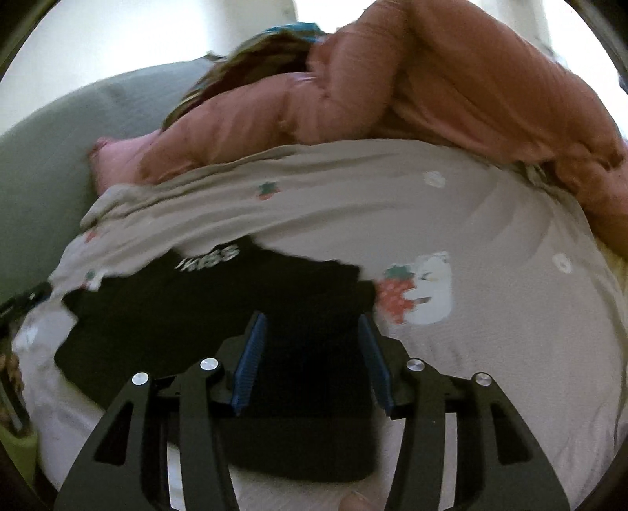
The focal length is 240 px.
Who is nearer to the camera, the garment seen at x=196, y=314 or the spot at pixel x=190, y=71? The garment seen at x=196, y=314.
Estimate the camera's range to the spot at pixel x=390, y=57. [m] 0.298 meters.
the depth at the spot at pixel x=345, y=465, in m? 0.112 meters.
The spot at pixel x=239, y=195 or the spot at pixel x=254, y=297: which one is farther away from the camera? The spot at pixel x=239, y=195.
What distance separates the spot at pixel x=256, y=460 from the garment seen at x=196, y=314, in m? 0.161 meters.
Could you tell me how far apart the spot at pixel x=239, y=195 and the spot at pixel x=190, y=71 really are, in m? 1.383 meters.
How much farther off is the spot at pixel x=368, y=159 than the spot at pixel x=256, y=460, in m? 0.290 meters.
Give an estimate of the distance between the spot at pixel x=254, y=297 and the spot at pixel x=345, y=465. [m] 0.176 meters.
